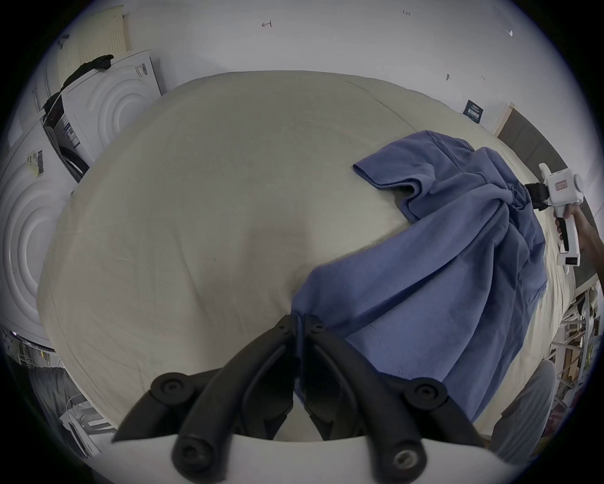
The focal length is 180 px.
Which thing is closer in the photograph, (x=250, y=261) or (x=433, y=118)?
(x=250, y=261)

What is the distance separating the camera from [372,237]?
0.14 m

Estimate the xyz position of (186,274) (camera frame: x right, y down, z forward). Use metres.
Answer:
(-0.091, 0.025, 0.120)

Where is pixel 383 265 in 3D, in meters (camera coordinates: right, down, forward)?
(0.060, 0.017, 0.124)

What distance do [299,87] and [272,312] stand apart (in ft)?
1.64

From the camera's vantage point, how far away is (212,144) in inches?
7.95

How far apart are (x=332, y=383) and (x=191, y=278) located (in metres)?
0.12

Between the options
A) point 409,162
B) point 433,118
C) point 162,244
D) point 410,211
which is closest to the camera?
point 162,244

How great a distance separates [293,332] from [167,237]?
5.47 inches

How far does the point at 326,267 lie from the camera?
0.12 metres

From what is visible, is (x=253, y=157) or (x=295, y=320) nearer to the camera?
(x=295, y=320)

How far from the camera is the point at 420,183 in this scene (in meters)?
0.15

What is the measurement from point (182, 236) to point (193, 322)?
0.249 ft

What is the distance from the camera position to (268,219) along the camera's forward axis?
0.478 feet

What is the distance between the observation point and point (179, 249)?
13.0cm

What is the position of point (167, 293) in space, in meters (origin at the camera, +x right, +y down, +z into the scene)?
(-0.107, 0.040, 0.112)

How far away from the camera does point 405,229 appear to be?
146mm

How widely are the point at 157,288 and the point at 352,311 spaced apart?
15.4 cm

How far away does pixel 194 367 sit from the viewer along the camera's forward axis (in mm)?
89

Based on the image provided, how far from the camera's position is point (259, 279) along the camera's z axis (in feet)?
0.40

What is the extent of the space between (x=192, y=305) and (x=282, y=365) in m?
0.08

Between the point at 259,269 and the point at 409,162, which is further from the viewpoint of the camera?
the point at 409,162

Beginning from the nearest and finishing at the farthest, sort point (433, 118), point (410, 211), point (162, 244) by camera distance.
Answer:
point (162, 244) < point (410, 211) < point (433, 118)
